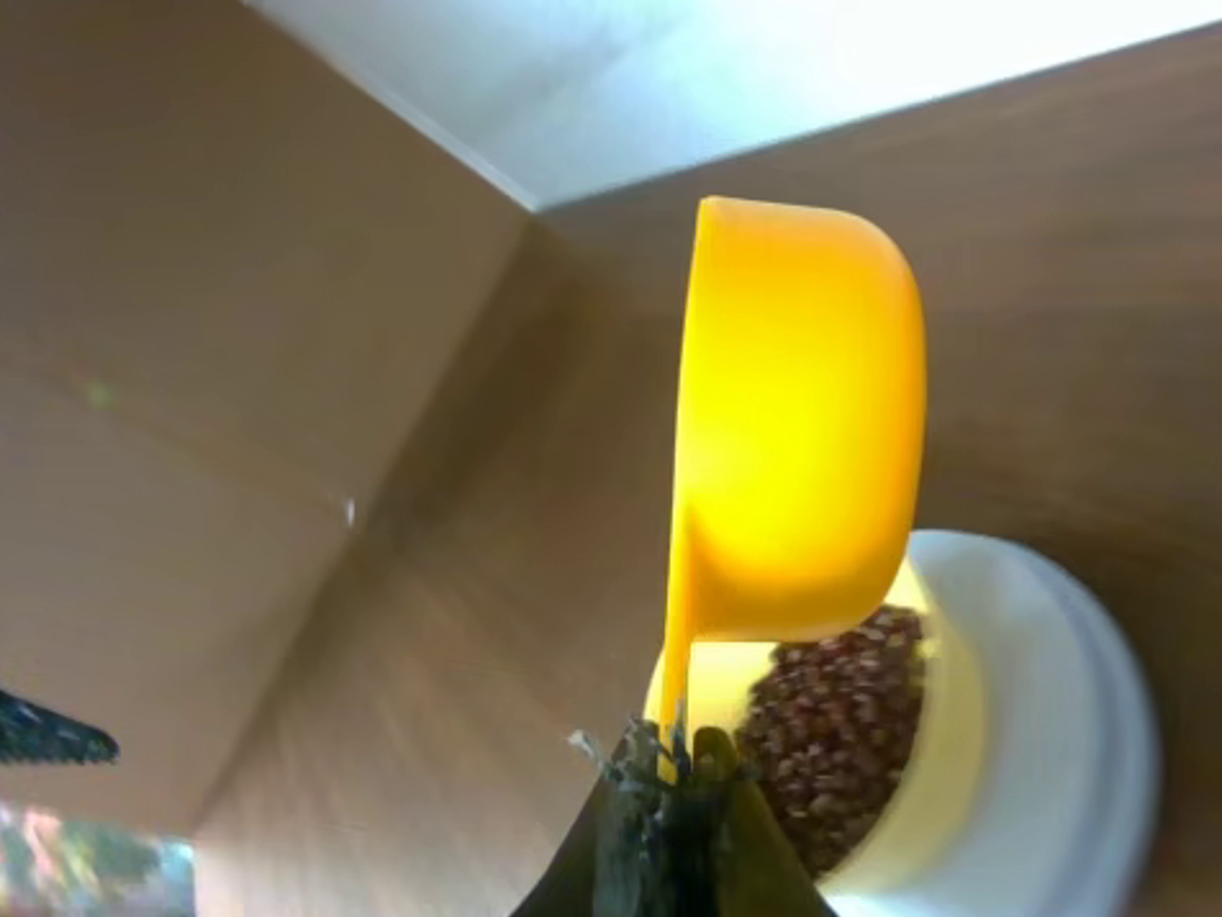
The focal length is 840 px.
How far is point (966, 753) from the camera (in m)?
0.232
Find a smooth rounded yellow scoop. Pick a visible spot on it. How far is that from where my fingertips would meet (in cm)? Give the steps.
Where the fingertips would meet: at (686, 767), depth ≈ 9.5 cm
Smooth rounded yellow scoop: at (802, 368), depth ≈ 9.4 cm
Ahead = object depth - fingertip depth = 9.4 - 9.5 = -0.1 cm
Right of the fingertips ≈ 1.3 cm
Down from the fingertips ≈ -4.5 cm
Distance = sqrt(ahead^2 + right^2 + down^2) = sqrt((-0.1)^2 + 1.3^2 + (-4.5)^2) = 4.7 cm
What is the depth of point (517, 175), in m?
0.942
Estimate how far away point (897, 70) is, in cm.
49.1
